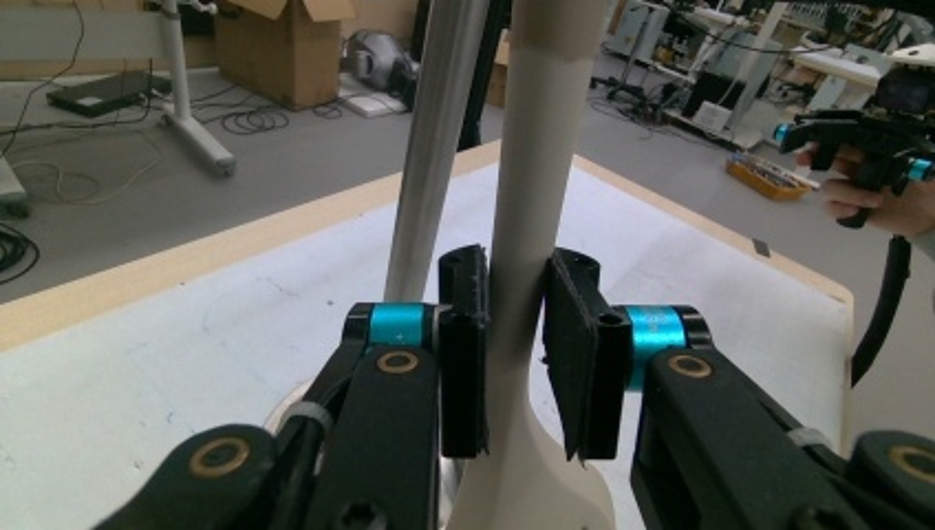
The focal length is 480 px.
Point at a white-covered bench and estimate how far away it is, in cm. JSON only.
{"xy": [166, 365], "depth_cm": 33.8}
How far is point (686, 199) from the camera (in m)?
2.486
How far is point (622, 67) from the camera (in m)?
4.223
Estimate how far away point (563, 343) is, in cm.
9.0
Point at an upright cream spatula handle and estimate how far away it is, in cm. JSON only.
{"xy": [534, 208], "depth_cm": 9.1}
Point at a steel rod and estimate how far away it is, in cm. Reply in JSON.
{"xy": [433, 155], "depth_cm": 18.1}
